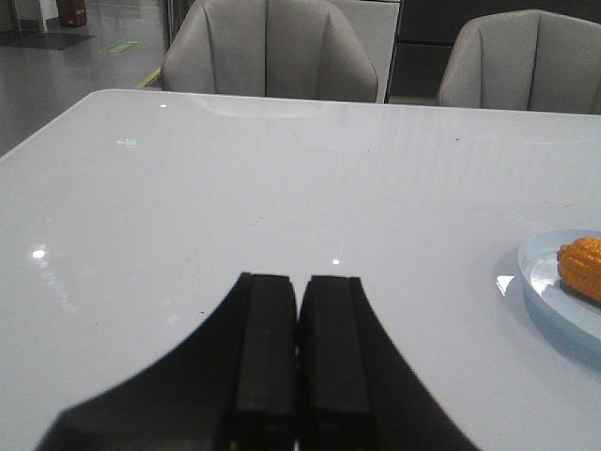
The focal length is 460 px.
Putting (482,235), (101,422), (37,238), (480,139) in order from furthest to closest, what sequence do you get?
(480,139) → (482,235) → (37,238) → (101,422)

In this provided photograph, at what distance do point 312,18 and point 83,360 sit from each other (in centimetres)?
95.0

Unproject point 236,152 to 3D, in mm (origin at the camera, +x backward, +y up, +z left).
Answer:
(-632, 71, 89)

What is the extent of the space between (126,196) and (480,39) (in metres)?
0.843

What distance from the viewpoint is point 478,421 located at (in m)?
0.281

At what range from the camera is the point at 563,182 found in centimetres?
60.3

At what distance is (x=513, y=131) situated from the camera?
2.560ft

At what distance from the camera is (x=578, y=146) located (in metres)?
0.732

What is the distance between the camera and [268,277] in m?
0.112

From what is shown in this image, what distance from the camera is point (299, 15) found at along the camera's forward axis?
3.532 feet

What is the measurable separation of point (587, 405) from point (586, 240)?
161 millimetres

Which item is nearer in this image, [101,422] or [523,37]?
[101,422]

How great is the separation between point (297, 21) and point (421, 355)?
3.042 ft

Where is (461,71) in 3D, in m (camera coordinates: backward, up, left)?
(-0.982, 0.281, -0.340)

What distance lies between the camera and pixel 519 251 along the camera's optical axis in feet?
1.376

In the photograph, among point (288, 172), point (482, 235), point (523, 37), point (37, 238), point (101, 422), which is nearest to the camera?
point (101, 422)

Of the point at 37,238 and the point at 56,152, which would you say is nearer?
the point at 37,238

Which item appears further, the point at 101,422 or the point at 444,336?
the point at 444,336

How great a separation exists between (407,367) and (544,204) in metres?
0.536

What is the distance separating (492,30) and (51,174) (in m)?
0.921

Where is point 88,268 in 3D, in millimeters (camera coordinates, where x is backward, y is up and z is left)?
(-392, -54, 179)

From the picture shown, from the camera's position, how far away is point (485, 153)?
680 millimetres

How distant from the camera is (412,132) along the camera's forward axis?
75.1 cm
